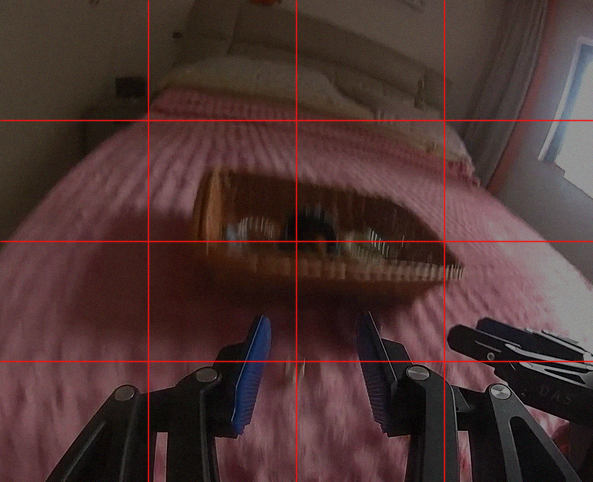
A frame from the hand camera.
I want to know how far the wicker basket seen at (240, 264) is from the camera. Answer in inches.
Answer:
7.6 inches
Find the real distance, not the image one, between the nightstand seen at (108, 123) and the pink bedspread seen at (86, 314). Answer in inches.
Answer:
61.1 inches
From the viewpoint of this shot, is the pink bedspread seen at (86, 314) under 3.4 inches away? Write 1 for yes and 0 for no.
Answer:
0
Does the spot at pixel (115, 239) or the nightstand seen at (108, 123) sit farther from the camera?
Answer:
The nightstand seen at (108, 123)
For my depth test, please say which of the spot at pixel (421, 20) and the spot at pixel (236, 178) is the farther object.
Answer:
The spot at pixel (421, 20)
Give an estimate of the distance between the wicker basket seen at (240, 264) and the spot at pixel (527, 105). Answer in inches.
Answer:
92.7 inches
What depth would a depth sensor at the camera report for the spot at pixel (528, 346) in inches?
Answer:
5.5 inches
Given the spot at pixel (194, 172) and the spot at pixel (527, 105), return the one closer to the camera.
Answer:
The spot at pixel (194, 172)
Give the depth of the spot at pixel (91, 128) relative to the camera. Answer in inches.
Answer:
47.1 inches
